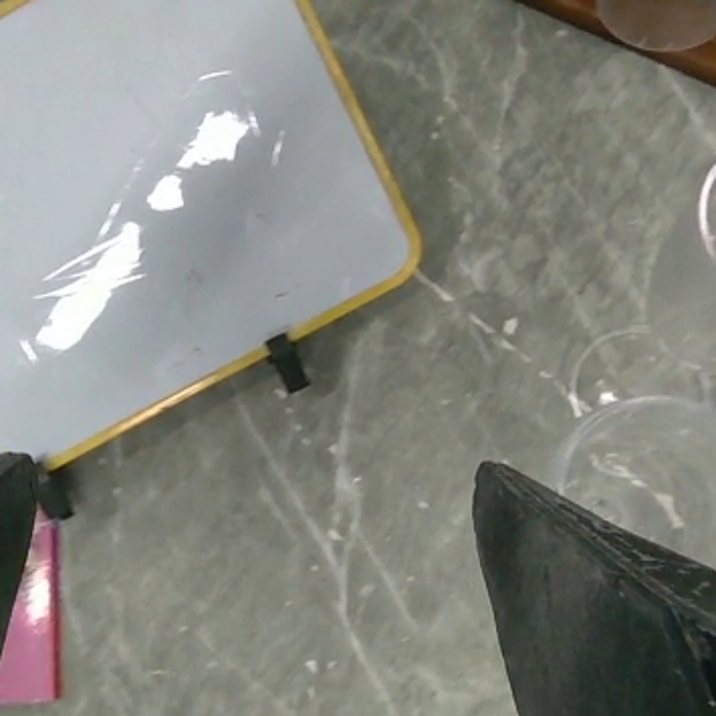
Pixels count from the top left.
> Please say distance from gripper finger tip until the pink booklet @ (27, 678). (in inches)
The gap from the gripper tips to the pink booklet @ (27, 678) is around 13.5 in.
